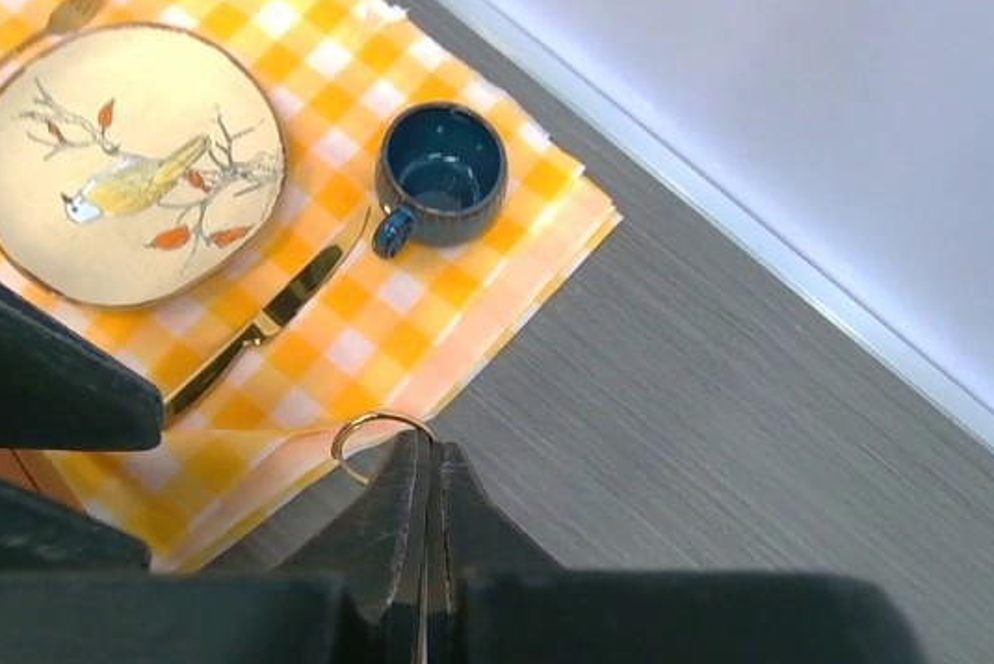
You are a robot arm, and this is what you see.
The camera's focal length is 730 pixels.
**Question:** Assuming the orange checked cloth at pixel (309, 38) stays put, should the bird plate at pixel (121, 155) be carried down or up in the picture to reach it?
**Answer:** up

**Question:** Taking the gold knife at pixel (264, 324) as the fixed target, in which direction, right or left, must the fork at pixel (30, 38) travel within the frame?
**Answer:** right

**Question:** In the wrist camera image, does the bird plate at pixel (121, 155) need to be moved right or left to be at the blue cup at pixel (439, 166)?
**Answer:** right

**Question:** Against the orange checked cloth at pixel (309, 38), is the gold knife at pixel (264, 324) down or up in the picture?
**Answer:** down

